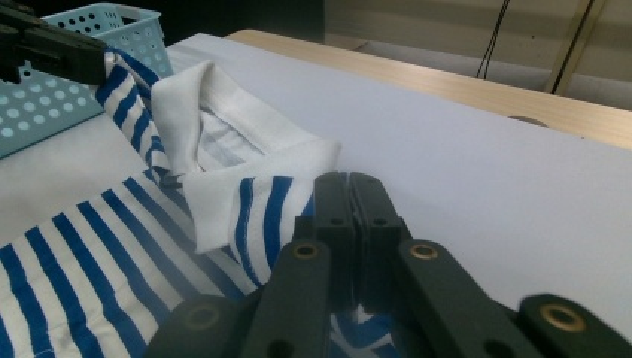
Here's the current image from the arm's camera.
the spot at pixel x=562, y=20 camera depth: 42 inches
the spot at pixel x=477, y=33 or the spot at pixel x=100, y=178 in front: the spot at pixel x=100, y=178
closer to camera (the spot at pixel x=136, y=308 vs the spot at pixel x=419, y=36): the spot at pixel x=136, y=308
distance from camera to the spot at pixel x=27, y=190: 12 inches
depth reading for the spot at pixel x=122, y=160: 12 inches
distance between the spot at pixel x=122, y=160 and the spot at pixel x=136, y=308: 7 inches
